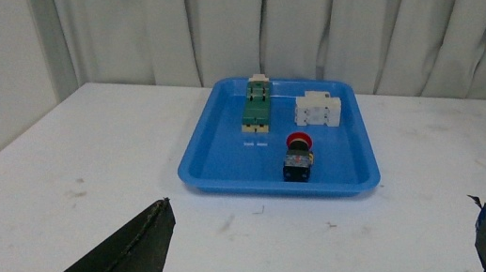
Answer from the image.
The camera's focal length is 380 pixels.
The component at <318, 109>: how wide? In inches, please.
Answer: 3.0in.
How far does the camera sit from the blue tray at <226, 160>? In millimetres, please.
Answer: 551mm.
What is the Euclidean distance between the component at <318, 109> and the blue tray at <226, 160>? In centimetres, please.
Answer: 17.9cm.
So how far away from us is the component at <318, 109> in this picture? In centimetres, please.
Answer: 62.6cm.
